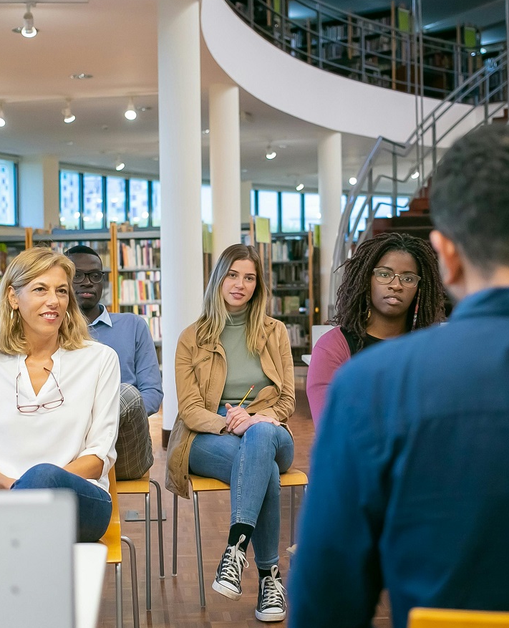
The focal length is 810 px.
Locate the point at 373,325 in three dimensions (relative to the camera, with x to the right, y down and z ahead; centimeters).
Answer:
(42, 4, 289)

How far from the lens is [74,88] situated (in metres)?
9.06

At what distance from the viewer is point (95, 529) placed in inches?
90.3

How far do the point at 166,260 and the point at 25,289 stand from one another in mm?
4014

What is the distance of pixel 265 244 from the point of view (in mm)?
10795

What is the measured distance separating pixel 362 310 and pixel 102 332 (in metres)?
1.19

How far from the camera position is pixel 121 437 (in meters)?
2.85

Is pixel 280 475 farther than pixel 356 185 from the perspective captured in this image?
No

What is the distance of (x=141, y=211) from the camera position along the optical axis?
52.1 feet

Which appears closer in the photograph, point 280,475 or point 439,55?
point 280,475

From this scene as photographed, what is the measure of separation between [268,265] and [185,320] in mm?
4264

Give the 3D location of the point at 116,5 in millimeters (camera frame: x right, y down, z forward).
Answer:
(-1089, -2432, 6400)

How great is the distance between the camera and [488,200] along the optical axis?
3.14 feet

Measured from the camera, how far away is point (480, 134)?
3.28ft

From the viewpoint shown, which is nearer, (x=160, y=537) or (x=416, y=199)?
(x=160, y=537)

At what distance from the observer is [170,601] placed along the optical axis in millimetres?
3136

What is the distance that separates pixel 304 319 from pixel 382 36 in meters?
5.13

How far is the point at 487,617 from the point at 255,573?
272cm

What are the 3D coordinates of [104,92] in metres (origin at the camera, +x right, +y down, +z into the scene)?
(-1.72, -2.53, 9.30)

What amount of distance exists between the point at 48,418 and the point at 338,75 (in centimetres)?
938

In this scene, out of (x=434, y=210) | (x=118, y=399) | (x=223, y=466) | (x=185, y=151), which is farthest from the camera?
(x=185, y=151)

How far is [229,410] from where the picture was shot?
3174mm

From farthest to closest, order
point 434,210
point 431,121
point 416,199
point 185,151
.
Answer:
point 431,121, point 416,199, point 185,151, point 434,210
